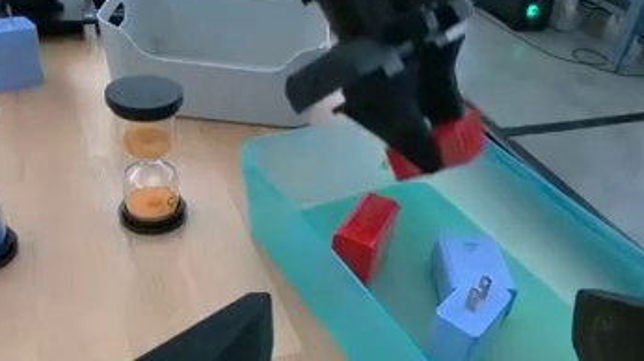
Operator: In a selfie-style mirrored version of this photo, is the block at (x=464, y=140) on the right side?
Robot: no
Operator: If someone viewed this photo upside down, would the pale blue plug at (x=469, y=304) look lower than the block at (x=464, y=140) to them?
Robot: no
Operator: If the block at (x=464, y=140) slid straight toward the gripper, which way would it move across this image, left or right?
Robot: left
